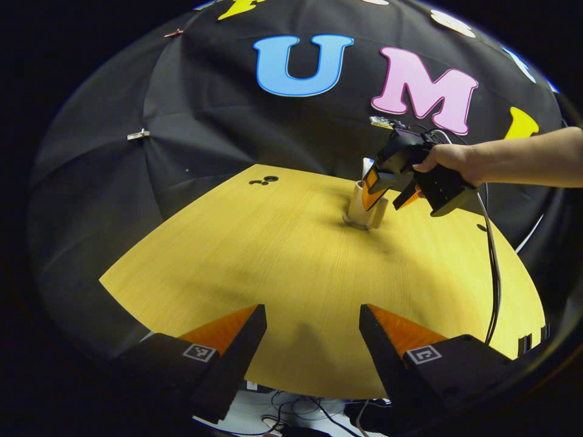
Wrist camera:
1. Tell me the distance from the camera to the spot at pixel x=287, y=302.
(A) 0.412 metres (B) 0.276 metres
(B)
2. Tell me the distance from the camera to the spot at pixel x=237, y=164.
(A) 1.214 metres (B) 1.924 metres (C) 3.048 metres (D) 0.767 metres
(D)
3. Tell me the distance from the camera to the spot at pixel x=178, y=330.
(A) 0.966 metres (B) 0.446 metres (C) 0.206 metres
(C)
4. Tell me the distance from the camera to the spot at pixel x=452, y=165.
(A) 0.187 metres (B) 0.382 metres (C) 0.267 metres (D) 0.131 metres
(A)
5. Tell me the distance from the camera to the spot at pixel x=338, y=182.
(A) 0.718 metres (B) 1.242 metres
(A)
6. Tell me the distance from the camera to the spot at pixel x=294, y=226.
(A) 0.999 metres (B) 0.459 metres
(B)
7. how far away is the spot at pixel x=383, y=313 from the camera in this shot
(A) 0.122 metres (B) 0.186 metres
(A)
